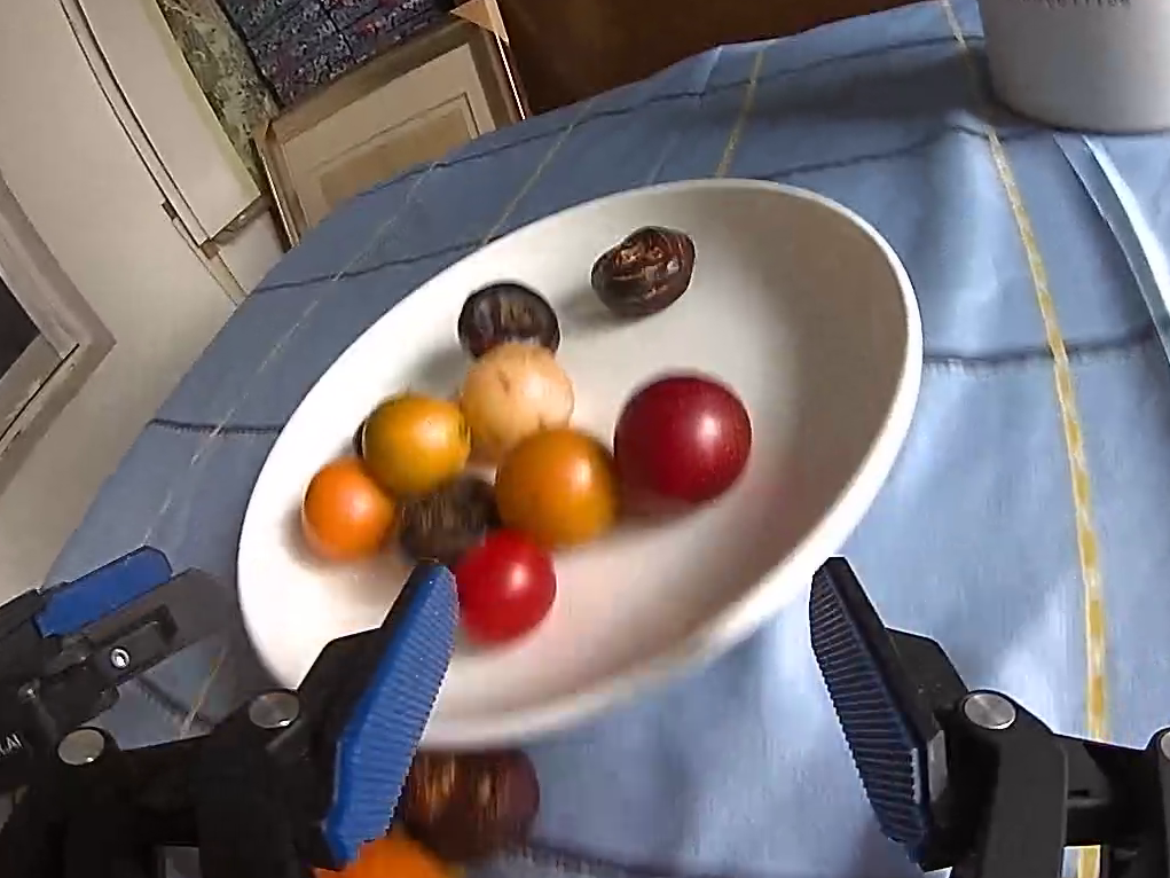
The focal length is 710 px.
How much distance separates the camera from the red fruit located at (685, 431)?
approximately 7.4 inches
Between the orange located at (558, 493) and the red fruit located at (685, 431), what's the distance?
approximately 1.5 inches
Am I right that the red fruit located at (685, 431) is wider than 3 inches?
no
Does a 0.61 inches opening suffice to grasp the orange located at (558, 493) across its width?
no
The orange located at (558, 493) — depth?
approximately 7.6 inches
